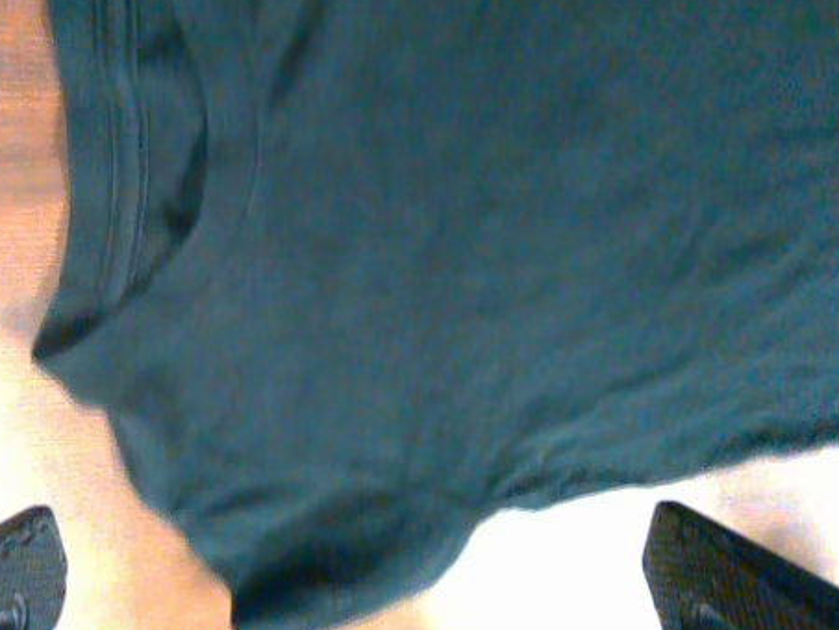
Report the distance the T-shirt at column 508, row 251 lies ahead of the fingertips along the gripper's heading. (Unit: inches) No need to be exact. Format: JSON
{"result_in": 7}
Is the robot's tool lined up with the T-shirt at column 508, row 251, allowing 1.1 inches of error? Format: JSON
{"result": false}
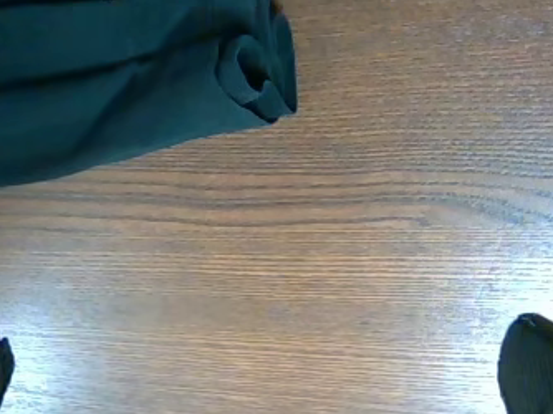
Report the distance the dark fabric at column 20, row 32 lies ahead of the fingertips along the gripper's heading. (Unit: inches) No need to be exact. Format: JSON
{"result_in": 9}
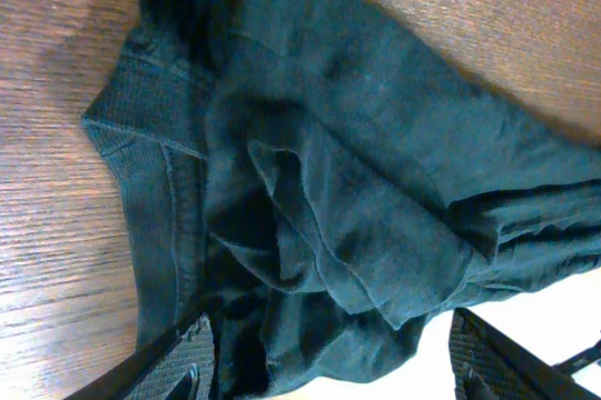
Report the distance the dark fabric at column 388, row 201 lies ahead of the fingertips along the gripper's heading. (Unit: inches) No need to be exact. Format: JSON
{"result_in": 2}
